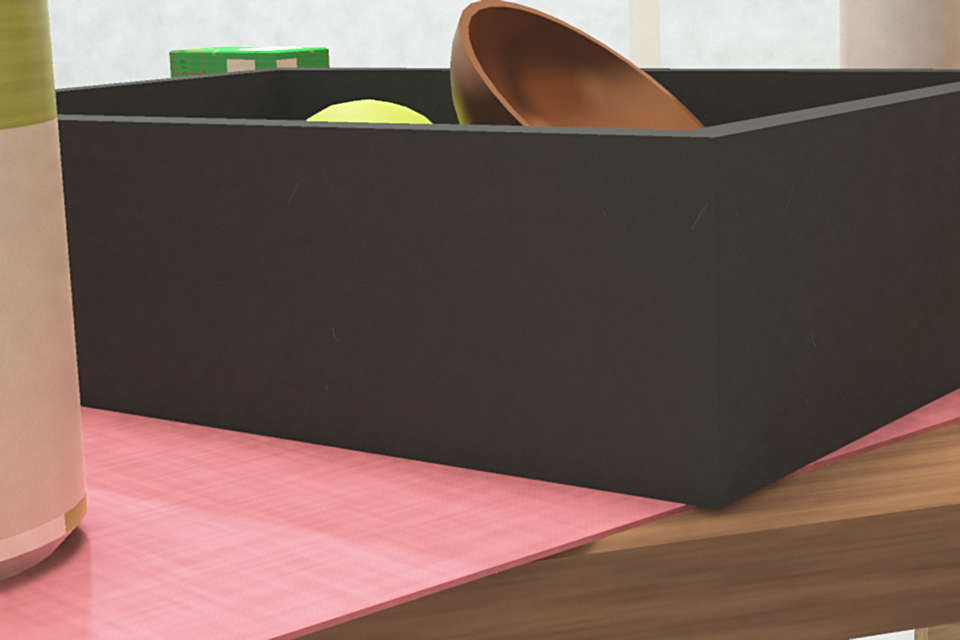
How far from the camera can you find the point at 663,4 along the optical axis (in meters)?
3.936

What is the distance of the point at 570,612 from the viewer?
362 mm

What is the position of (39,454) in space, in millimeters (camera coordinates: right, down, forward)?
(-82, 25, 347)

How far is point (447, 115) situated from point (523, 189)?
0.820 ft

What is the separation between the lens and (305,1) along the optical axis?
13.501 feet

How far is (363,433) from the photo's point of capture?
0.430 metres

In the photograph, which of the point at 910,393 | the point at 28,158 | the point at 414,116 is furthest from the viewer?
the point at 414,116

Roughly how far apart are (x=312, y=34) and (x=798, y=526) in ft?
12.585

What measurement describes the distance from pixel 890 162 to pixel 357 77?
0.895 ft

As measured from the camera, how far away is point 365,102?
57.9 centimetres

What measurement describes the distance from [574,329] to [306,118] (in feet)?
1.007

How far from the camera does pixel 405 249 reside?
41.3 centimetres

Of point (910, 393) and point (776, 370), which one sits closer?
point (776, 370)

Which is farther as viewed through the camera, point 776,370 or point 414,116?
point 414,116

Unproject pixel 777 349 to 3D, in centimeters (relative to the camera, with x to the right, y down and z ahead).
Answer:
(6.2, 0.6, 39.0)

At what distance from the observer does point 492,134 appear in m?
0.393

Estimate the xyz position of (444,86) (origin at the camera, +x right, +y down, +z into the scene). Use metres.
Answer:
(-0.012, -0.080, 0.635)

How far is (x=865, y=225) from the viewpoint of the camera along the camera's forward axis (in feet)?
1.376

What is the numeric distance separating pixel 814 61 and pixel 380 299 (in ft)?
11.745

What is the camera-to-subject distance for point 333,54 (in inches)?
162.34

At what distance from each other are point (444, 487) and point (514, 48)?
7.51 inches

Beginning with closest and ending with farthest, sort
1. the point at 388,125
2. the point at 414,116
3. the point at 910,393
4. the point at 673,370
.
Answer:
the point at 673,370
the point at 388,125
the point at 910,393
the point at 414,116

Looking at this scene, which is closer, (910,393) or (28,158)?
(28,158)
